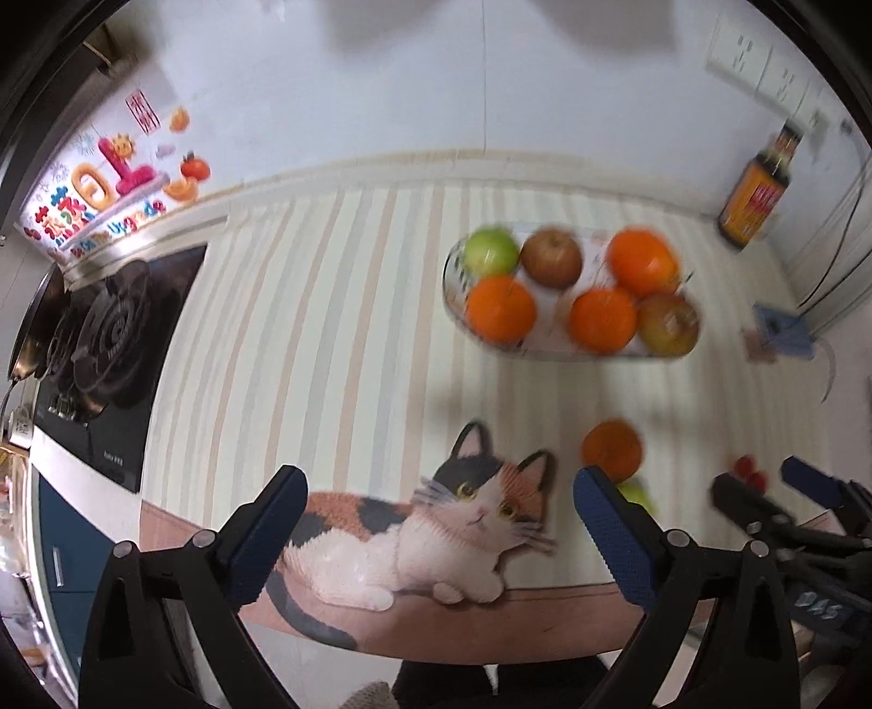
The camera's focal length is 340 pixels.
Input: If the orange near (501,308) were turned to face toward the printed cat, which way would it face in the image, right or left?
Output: left
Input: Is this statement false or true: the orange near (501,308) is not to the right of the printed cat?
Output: false
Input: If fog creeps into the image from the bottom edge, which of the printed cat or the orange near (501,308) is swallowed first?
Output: the printed cat
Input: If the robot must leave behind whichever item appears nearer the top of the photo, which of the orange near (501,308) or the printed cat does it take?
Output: the printed cat
